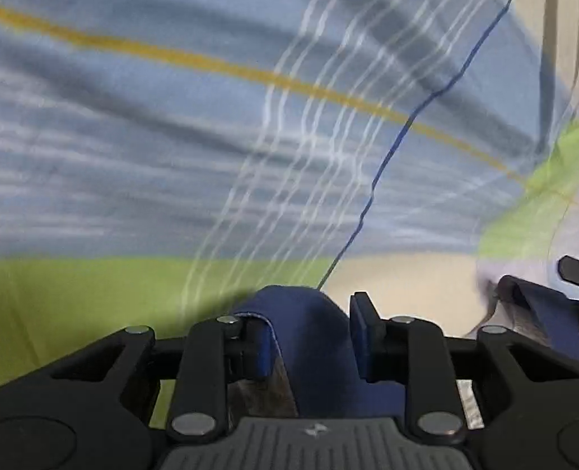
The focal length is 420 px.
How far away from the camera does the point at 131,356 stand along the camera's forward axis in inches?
3.23

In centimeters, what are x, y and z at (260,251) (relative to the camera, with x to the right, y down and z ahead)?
(-1.1, 0.6, 15.7)

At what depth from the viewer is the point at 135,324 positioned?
14.2cm

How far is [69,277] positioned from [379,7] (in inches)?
4.80

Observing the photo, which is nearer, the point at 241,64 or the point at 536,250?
the point at 241,64

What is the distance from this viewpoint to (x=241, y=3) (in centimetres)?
8.7

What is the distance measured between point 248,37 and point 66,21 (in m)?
0.044

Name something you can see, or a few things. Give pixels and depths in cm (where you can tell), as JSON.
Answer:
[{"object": "garment", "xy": [543, 315]}, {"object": "bedsheet", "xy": [151, 119], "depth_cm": 9.8}]

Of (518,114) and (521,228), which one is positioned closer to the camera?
(518,114)

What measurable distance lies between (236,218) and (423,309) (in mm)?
156

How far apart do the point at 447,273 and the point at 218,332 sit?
0.713ft

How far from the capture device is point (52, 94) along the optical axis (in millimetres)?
80

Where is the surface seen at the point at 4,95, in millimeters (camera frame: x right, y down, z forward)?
(-64, -29, 74)

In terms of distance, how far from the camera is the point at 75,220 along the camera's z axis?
0.346 feet

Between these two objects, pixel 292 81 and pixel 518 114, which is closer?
pixel 292 81

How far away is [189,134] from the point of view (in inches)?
4.19

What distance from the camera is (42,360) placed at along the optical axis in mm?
124

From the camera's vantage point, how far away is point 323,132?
0.434 feet
